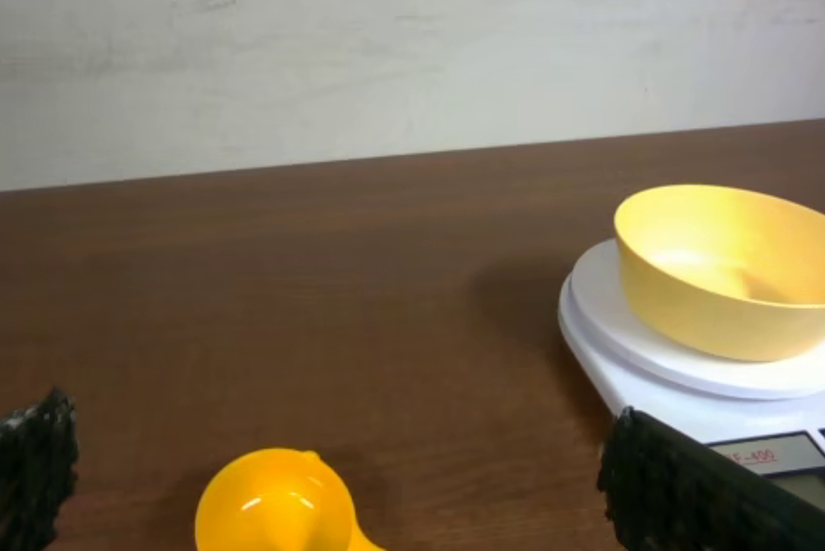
viewer distance to the yellow scoop located at [275, 500] ... 25.1 cm.
the scale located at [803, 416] forward distance from tips along the approach axis ... 13.5 cm.
fingertip advance needed to reach the bowl located at [748, 275] ... 22.2 cm.
the scale left-right offset from the jaws ... Right: 21.8 cm.
gripper centering move for the yellow scoop located at [275, 500] ... Left: 3.2 cm, then down: 14.4 cm.
lateral move to align with the bowl located at [748, 275] ... Right: 23.8 cm.
